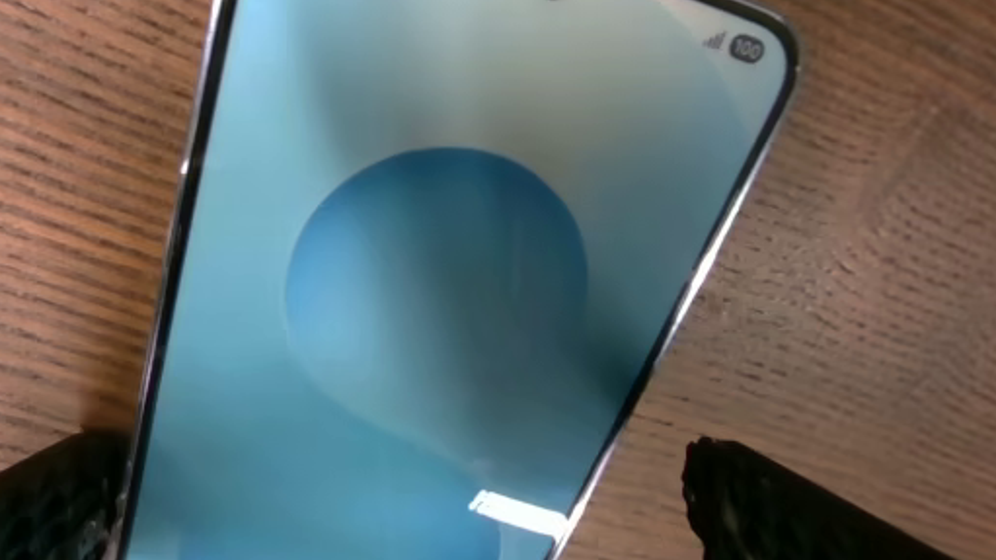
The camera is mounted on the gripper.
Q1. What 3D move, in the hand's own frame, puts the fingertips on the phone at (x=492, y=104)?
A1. right: 11 millimeters, up: 53 millimeters, forward: 7 millimeters

